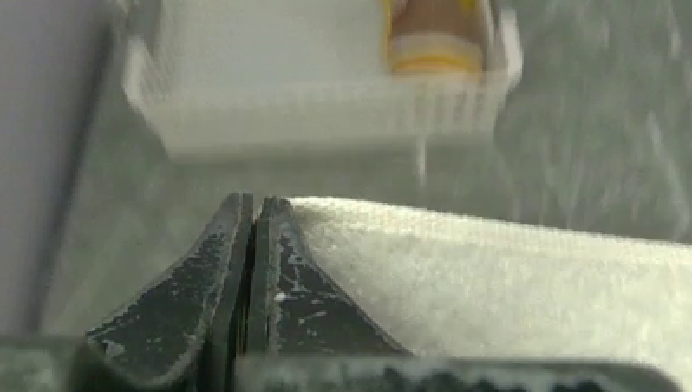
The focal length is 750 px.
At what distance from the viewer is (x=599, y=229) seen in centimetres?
57.0

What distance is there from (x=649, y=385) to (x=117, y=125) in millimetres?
646

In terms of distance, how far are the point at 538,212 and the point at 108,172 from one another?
1.137 feet

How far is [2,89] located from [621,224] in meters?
0.468

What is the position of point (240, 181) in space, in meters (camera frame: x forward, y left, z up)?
(0.605, 0.087, 0.013)

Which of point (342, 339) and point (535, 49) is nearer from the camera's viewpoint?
point (342, 339)

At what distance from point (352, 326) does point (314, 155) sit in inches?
20.97

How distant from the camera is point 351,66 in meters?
0.656

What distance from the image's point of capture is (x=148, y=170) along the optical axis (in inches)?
24.22

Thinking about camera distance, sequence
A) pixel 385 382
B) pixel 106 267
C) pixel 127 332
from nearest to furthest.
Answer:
pixel 385 382 → pixel 127 332 → pixel 106 267

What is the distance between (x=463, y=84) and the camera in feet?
1.820

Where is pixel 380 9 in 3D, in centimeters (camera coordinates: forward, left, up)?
(68.9, -3.2, 17.4)

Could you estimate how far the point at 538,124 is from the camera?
62.1cm

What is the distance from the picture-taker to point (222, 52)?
672mm

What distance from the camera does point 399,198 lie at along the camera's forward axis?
0.591m

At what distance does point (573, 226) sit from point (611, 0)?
0.791 feet

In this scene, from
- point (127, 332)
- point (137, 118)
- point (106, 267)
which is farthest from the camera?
point (137, 118)

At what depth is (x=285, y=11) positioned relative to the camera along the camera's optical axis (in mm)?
694

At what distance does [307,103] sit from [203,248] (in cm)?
45.5

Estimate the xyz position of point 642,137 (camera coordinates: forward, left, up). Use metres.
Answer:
(0.608, -0.234, 0.047)

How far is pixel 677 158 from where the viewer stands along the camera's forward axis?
598 millimetres

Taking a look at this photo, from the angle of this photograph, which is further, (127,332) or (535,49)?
(535,49)

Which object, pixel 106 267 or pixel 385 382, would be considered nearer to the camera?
pixel 385 382
